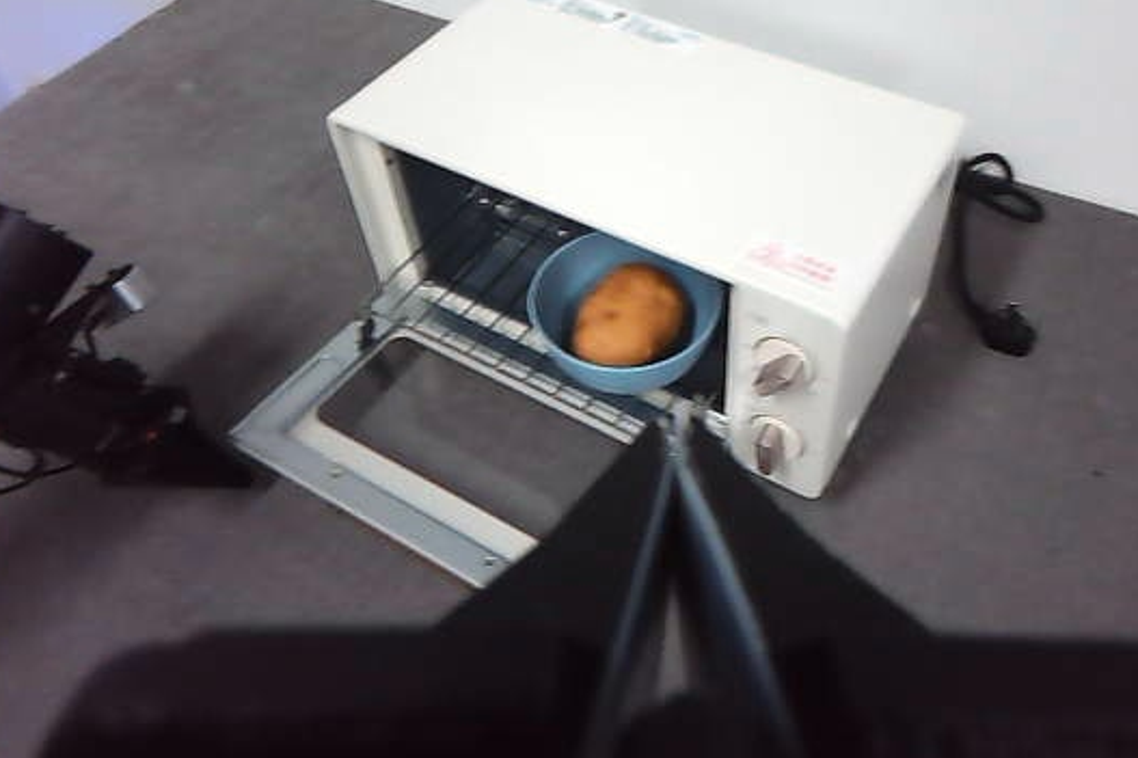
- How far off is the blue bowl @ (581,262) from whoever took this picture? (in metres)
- 0.627 metres.
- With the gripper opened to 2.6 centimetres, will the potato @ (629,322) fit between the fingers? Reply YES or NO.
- NO.
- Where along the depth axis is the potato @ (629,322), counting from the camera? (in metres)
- 0.590 metres.
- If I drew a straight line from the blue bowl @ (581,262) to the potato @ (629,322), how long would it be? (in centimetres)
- 6.2 centimetres.
